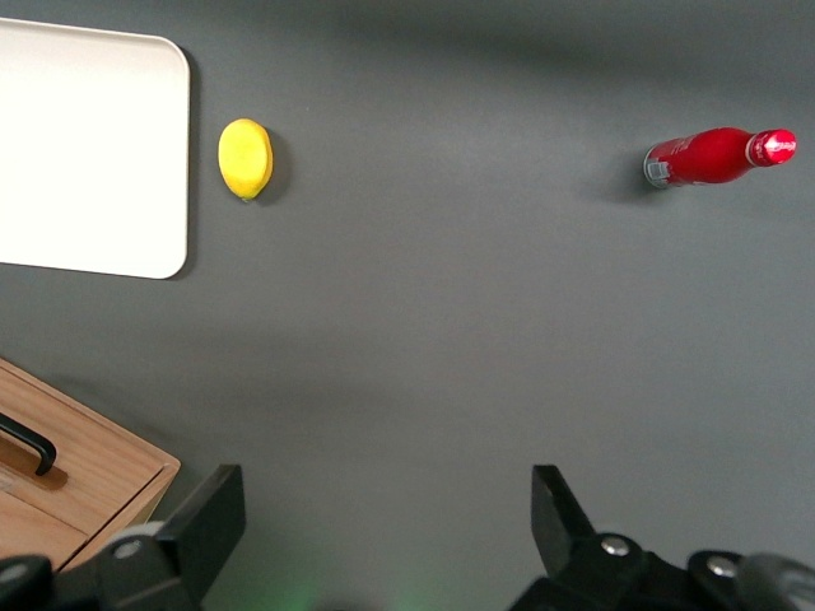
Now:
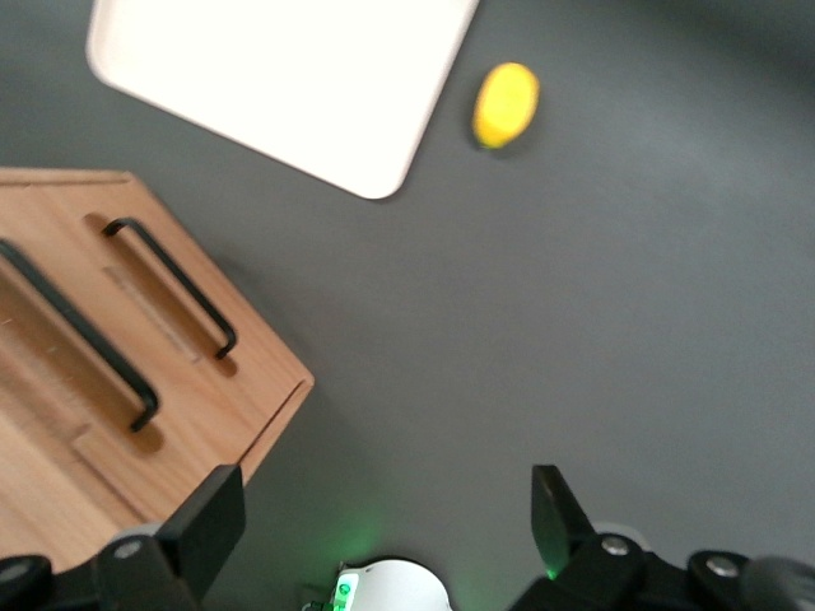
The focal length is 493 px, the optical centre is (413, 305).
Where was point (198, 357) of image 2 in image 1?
[10, 480]
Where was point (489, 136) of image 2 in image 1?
[241, 189]
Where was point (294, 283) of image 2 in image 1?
[128, 377]
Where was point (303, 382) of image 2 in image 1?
[164, 469]
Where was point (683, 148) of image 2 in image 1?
[423, 142]
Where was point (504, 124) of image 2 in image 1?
[248, 174]
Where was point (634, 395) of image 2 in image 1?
[479, 377]
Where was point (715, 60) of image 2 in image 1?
[417, 61]
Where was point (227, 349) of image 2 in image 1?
[46, 462]
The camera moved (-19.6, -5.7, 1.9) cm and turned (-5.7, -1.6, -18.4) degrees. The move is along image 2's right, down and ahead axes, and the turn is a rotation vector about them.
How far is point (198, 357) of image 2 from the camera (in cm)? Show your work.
Match in image 1: (10, 480)
Lens distortion: small
Corrected for the turn = (10, 480) rotated by (5.7, 1.6, 18.4) degrees = (13, 297)
Parallax in x = 13 − 198 = -185 px
Pixels from centre = 13 − 413 = -400 px
Depth = (focal length × move right − pixels from centre × move ahead) ÷ parallax = (493 × (-19.6) − (-400) × 1.9) ÷ (-185) = (-9662.8 − (-760)) ÷ (-185) = -8902.8 ÷ (-185) = 48.1 cm
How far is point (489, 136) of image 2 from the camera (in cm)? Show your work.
Match in image 1: (241, 189)
Lens distortion: small
Corrected for the turn = (241, 189) rotated by (5.7, 1.6, 18.4) degrees = (305, 90)
Parallax in x = 305 − 489 = -184 px
Pixels from centre = 305 − 413 = -108 px
Depth = (focal length × move right − pixels from centre × move ahead) ÷ parallax = (493 × (-19.6) − (-108) × 1.9) ÷ (-184) = (-9662.8 − (-205.2)) ÷ (-184) = -9457.6 ÷ (-184) = 51.4 cm
